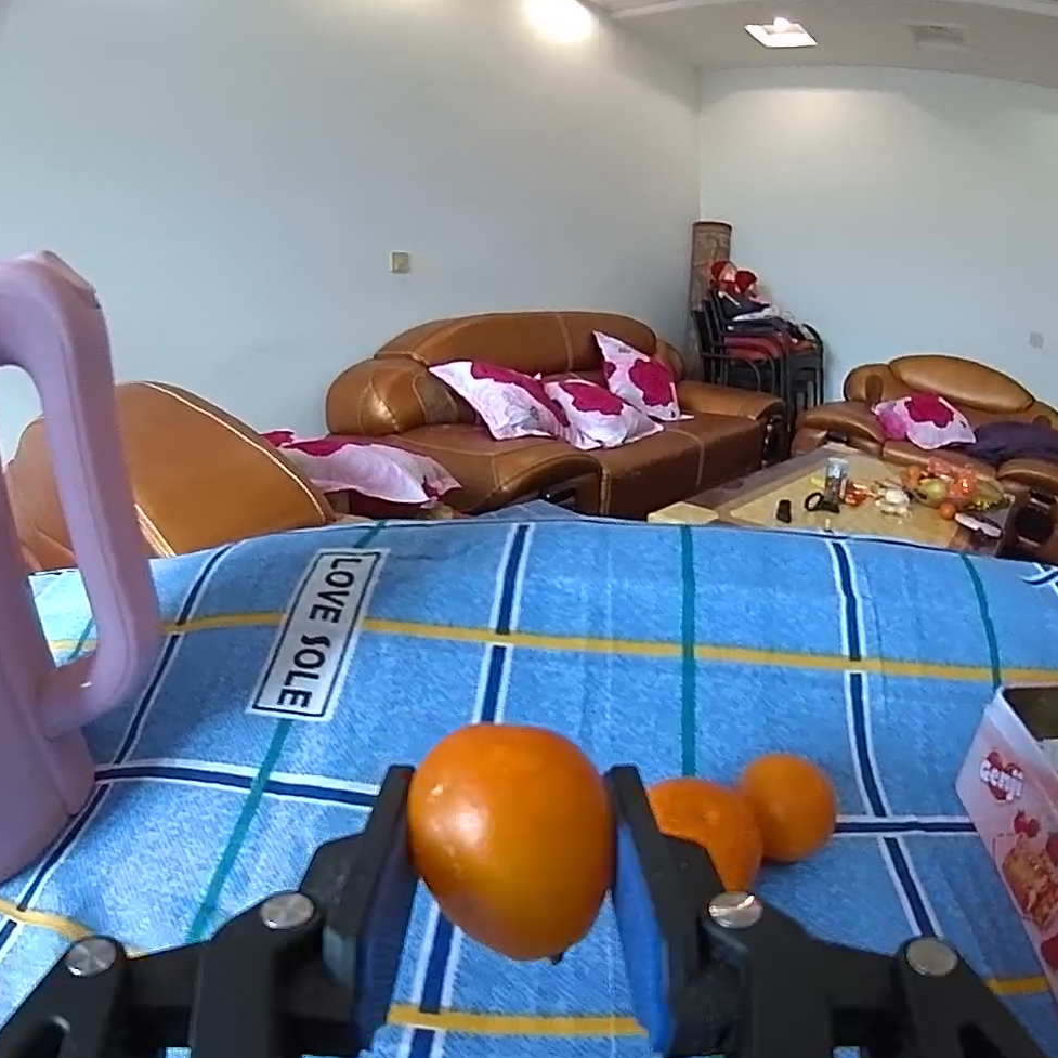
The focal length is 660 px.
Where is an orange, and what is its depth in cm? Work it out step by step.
Pixel: (508, 808)
Edges: (409, 842), (613, 842)
Size in pixels = 613 - 409 = 204 px
Physical size ≈ 3.2 cm
Distance from the camera = focal length * physical size / size in pixels = 660 * 3.2 / 204 = 10.4 cm
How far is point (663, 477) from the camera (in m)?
2.33
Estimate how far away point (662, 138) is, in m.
3.21
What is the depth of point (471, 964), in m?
0.17
